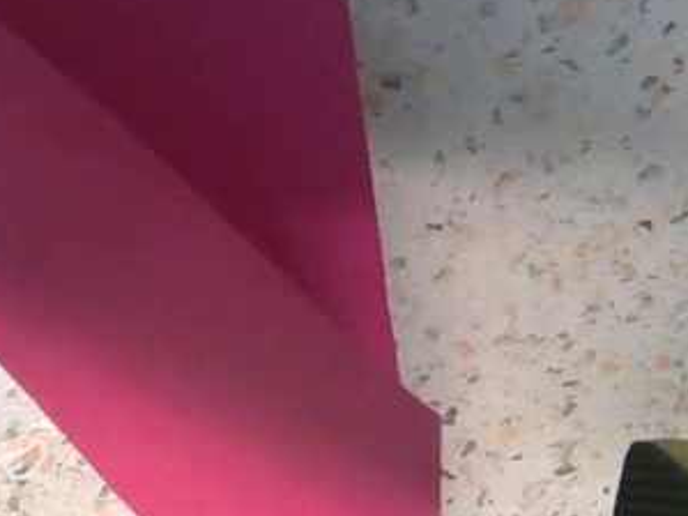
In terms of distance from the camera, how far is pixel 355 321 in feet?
0.410

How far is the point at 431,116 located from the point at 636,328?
0.051 meters

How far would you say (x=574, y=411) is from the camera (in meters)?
0.147

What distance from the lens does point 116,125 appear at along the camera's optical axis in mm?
100

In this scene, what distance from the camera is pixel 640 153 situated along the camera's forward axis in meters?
0.130

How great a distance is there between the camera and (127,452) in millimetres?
117

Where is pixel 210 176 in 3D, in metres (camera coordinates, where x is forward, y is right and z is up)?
(0.110, -0.017, 0.010)

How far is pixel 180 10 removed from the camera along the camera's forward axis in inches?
3.97

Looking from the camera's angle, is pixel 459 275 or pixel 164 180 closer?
pixel 164 180

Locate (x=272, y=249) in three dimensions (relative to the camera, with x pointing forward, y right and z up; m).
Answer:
(0.117, -0.009, 0.001)

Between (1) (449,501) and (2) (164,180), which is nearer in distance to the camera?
(2) (164,180)

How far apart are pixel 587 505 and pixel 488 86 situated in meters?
0.076

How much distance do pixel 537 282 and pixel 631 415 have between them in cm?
3.2

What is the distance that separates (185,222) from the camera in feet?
0.349

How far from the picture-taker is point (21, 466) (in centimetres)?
12.3

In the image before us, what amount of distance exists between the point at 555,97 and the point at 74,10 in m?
0.064

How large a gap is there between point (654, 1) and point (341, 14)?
4.4 centimetres

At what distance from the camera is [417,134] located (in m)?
0.119

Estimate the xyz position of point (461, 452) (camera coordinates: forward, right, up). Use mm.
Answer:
(144, 18, -29)

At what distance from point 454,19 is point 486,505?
78 mm
